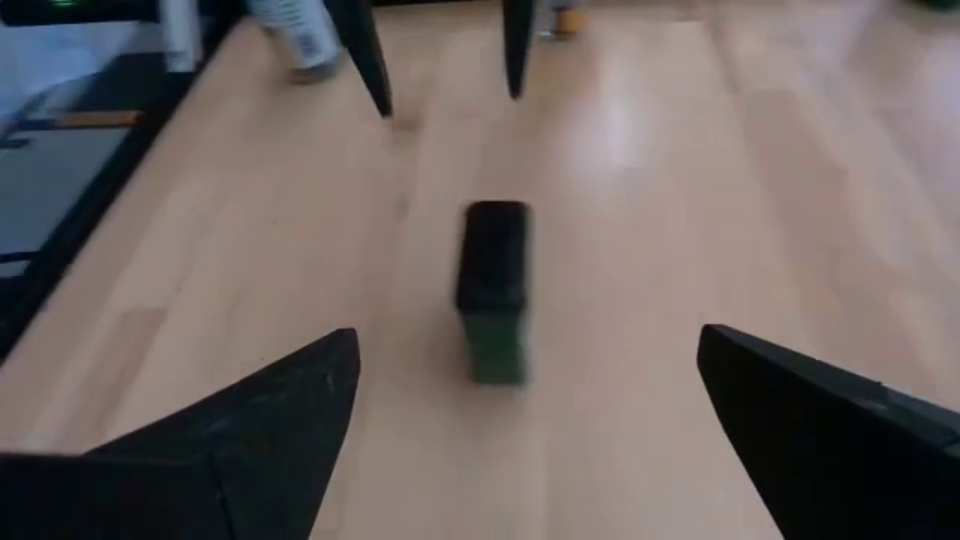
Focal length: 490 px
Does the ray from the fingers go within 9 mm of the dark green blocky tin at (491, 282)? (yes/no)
no

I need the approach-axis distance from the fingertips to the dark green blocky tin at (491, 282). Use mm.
approx. 89 mm

